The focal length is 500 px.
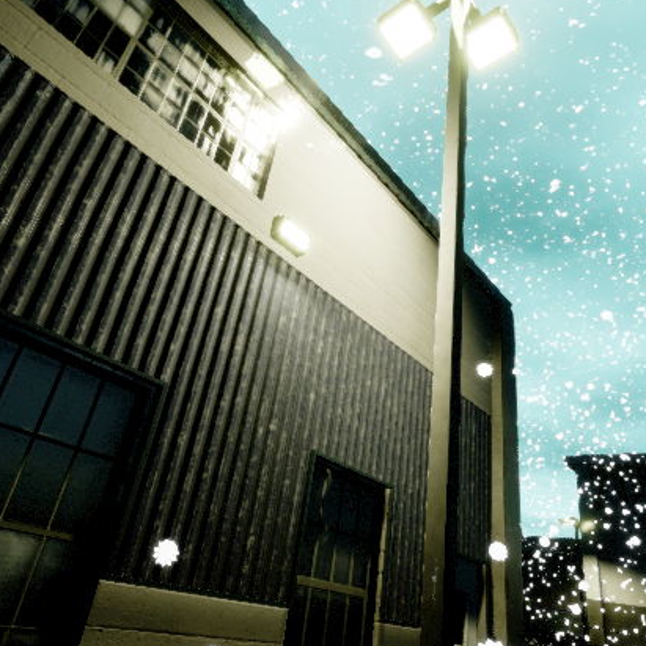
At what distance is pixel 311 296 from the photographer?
6.07 meters

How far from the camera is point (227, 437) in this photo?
4.66 meters

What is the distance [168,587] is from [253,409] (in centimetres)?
173

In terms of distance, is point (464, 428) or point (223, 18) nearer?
point (223, 18)

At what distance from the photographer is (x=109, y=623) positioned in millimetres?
3515

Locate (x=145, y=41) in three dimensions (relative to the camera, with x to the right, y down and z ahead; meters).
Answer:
(-1.83, -2.89, 5.12)

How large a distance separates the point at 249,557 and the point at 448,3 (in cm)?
778

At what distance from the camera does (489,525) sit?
27.2ft

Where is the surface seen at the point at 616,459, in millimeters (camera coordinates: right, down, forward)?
(23219, 10877, 40971)

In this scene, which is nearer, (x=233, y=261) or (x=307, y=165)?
(x=233, y=261)

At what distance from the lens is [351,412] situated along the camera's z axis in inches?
243

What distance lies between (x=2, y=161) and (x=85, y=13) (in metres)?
1.98

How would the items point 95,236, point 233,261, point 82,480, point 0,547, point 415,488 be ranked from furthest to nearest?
point 415,488
point 233,261
point 95,236
point 82,480
point 0,547

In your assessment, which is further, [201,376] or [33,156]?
[201,376]

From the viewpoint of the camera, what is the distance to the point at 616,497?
133ft

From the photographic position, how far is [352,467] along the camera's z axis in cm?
589

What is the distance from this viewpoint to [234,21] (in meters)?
6.03

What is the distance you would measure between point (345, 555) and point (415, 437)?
205 cm

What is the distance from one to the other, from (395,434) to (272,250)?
9.81 ft

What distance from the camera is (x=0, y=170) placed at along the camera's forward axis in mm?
3613

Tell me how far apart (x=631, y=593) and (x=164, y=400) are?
44.8 metres

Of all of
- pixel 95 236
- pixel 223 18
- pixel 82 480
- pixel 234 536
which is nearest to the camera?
pixel 82 480

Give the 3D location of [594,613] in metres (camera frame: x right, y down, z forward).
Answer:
(19.88, 21.38, 37.68)
